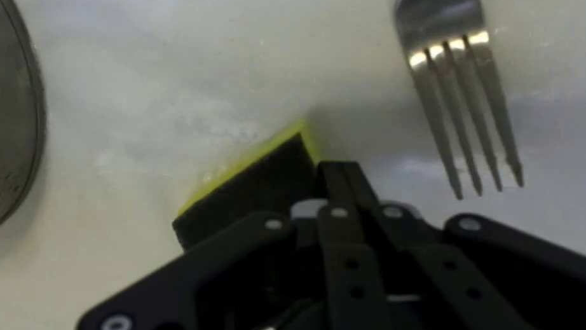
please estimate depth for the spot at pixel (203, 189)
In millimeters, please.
210 mm.
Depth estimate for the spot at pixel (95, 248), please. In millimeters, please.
236 mm.
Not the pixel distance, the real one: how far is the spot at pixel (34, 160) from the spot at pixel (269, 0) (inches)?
5.5 in.
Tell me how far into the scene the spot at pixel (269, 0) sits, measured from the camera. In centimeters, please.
17.4 cm.
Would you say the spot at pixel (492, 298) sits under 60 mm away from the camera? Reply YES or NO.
NO.
